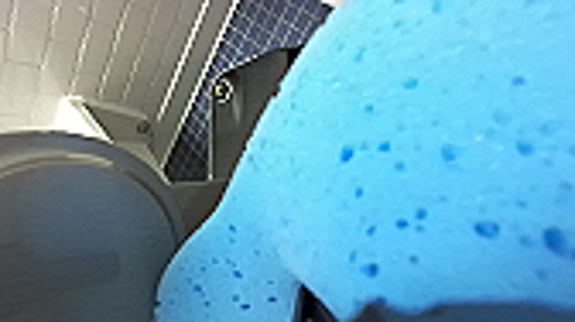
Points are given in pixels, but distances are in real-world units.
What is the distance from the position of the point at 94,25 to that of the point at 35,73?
9.00 inches

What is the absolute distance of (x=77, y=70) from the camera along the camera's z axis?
0.968m

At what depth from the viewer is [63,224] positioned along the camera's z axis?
12.8cm

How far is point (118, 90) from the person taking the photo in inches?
41.92

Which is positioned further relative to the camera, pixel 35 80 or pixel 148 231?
pixel 35 80

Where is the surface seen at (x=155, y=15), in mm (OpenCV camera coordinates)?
(-432, -519, 1041)

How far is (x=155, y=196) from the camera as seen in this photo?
0.160 metres

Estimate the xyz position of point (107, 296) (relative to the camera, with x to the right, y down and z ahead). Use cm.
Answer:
(-8.4, 6.5, 14.5)

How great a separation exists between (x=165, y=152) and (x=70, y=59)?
18.29 inches

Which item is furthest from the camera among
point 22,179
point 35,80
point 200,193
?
point 35,80

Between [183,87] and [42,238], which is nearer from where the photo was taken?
[42,238]

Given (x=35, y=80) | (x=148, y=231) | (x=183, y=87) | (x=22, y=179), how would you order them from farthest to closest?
(x=183, y=87)
(x=35, y=80)
(x=148, y=231)
(x=22, y=179)

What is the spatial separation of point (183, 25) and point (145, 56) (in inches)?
7.23

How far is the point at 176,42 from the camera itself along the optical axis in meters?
1.138

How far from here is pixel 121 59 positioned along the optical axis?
3.392 ft

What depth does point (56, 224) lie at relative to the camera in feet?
0.414

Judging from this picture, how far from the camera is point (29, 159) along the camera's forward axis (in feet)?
0.390

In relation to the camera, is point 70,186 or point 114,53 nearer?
point 70,186

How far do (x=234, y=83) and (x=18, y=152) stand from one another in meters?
0.590

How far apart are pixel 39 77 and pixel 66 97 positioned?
0.291 feet

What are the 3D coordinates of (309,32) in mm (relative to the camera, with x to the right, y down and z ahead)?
(90, -387, 880)

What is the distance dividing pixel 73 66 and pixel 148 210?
1054mm

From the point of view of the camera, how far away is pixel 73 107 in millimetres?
928
